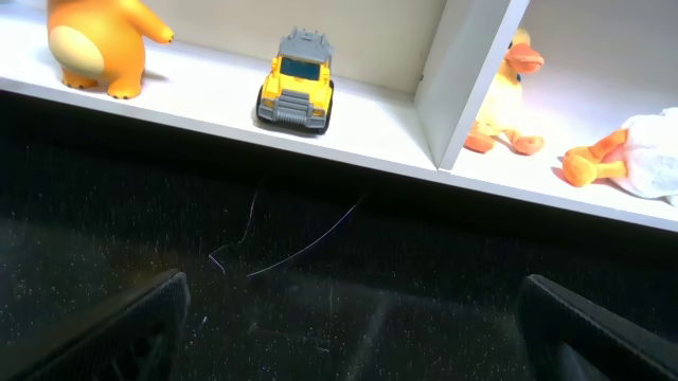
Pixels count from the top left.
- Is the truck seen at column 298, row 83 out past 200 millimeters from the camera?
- Yep.
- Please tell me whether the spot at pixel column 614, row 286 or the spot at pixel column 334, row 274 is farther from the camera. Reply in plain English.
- Looks like the spot at pixel column 614, row 286.
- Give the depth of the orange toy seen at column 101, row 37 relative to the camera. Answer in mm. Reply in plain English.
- The camera is 253 millimeters from the orange toy seen at column 101, row 37.
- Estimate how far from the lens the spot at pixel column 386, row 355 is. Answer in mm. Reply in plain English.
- Its depth is about 246 millimeters.
